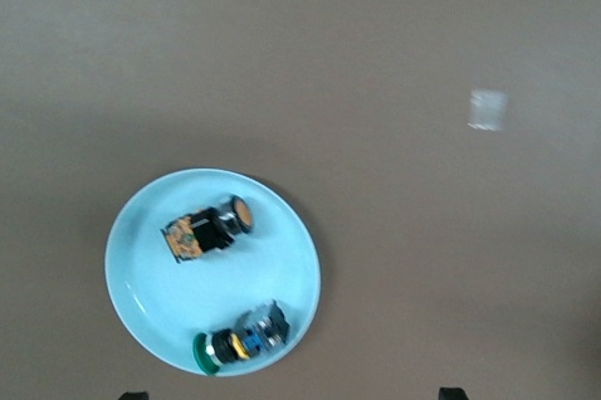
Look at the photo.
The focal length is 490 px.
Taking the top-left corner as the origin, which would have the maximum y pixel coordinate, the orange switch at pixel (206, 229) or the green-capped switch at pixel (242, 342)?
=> the green-capped switch
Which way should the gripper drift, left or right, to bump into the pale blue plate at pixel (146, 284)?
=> left
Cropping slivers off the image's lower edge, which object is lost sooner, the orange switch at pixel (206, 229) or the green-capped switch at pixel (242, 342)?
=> the green-capped switch
